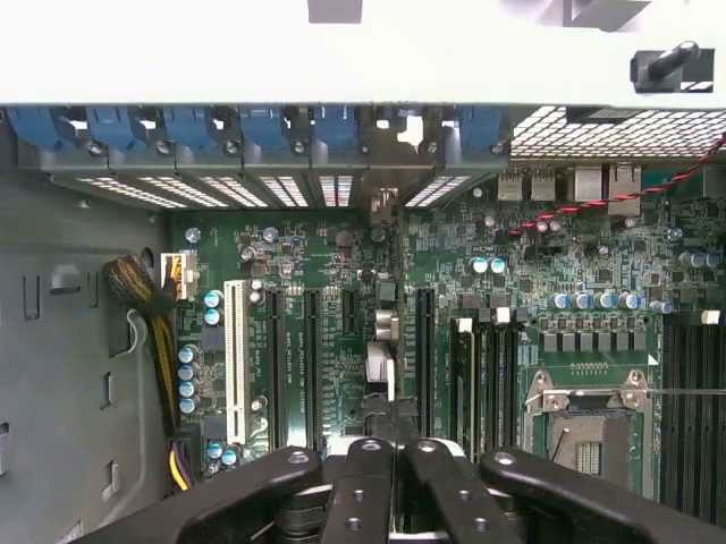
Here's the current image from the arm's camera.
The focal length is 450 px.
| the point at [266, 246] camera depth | 24.3 centimetres |
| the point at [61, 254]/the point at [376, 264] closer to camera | the point at [61, 254] |
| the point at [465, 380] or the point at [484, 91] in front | the point at [484, 91] |
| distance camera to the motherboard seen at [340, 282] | 24.6 centimetres |
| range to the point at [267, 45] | 9.3 centimetres |
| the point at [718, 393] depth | 25.7 centimetres |
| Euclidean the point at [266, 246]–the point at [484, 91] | 16.9 centimetres |
